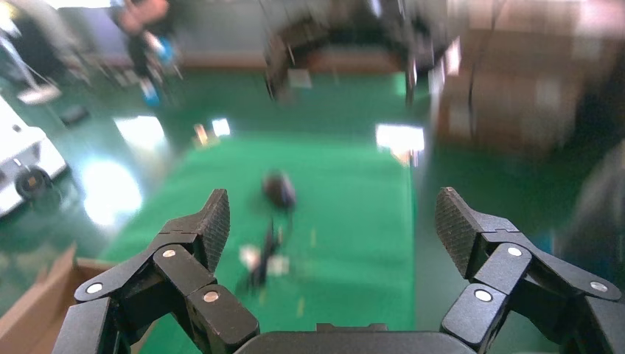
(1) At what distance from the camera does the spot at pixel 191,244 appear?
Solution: 4.5 in
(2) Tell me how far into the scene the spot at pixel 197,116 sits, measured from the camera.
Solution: 30.1 in
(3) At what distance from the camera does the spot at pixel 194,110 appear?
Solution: 30.8 in
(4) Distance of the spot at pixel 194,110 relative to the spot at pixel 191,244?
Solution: 29.1 in
